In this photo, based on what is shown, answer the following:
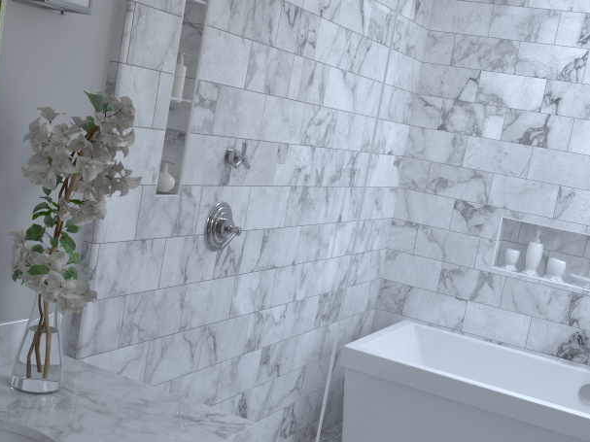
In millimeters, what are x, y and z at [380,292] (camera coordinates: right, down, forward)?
(608, 512, 6137)

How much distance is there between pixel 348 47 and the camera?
6180mm

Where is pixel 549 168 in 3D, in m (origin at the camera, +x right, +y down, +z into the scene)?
(1.79, -0.37, 6.08)

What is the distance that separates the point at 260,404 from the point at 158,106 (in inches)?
77.0

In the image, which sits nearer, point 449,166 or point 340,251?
point 340,251

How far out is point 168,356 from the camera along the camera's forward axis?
4.85 meters

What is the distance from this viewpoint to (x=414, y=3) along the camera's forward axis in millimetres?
6736

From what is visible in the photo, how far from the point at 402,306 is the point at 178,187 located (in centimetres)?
184

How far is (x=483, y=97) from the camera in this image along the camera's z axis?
6.47 meters

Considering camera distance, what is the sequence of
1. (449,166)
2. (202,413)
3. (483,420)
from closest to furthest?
(202,413) < (483,420) < (449,166)

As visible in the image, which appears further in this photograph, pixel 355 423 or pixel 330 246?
pixel 330 246

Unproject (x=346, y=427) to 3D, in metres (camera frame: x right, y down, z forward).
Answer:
(0.31, 1.23, 5.13)

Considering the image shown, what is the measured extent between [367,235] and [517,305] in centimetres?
112

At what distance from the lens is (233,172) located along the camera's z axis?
5400mm

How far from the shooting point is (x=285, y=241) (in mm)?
5451

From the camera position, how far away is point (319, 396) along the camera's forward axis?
18.1ft

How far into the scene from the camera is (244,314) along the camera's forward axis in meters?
5.14

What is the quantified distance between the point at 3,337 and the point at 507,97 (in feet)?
16.5

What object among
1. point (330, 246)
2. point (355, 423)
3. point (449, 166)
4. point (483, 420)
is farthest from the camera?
point (449, 166)

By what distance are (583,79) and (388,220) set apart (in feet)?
5.72

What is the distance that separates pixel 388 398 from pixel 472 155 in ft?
6.87

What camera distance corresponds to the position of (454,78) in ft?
21.7

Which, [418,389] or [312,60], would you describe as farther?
[312,60]
